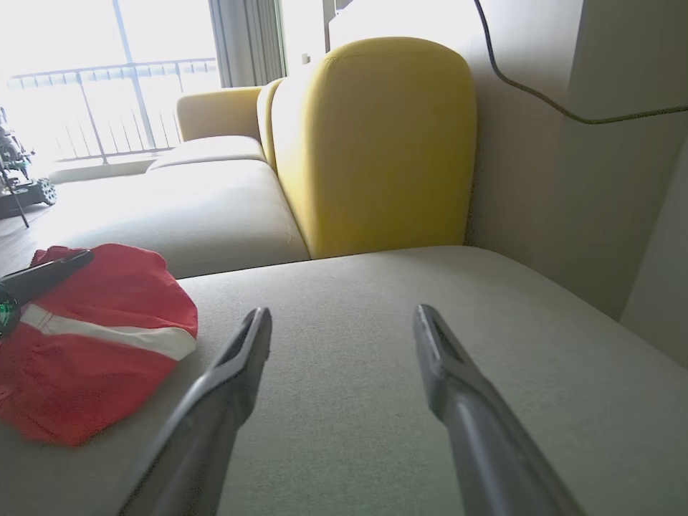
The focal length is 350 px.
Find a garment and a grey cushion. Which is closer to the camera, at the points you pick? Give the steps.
Garment: at (98, 342), depth ≈ 27.1 cm
Grey cushion: at (656, 448), depth ≈ 24.2 cm
Comparison: 24.2 < 27.1
Closer to the camera: grey cushion
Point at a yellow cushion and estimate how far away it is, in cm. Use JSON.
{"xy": [375, 108], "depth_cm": 59.0}
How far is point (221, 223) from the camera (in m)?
0.79
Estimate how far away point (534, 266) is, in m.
0.58
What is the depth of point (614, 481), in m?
0.22
